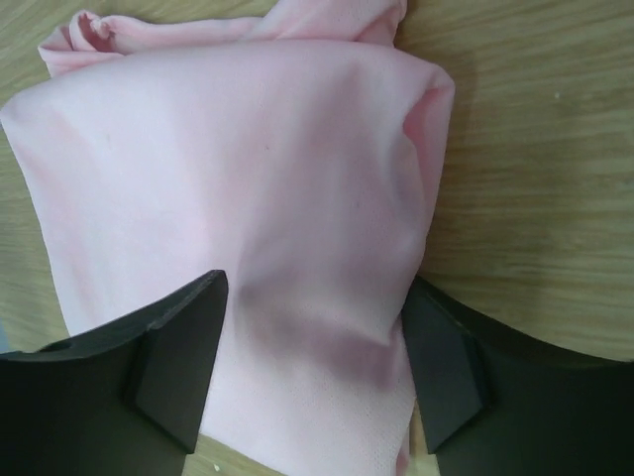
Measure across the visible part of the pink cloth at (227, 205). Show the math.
Actual size ≈ 19.0 cm
Edge pixels: (227, 20), (227, 443)
Apparent size = 443 - 20 = 423 px
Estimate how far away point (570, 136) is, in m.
0.111
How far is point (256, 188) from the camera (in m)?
0.140
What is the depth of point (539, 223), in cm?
12.1
